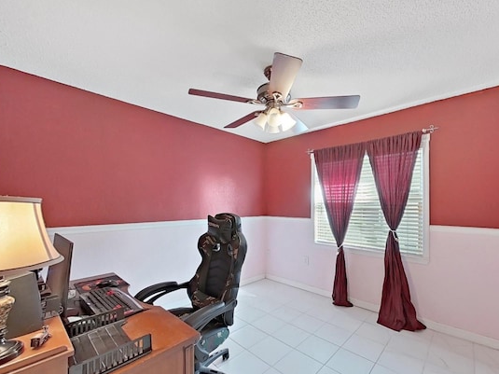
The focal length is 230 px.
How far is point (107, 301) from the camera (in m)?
1.380
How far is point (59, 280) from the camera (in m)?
1.097
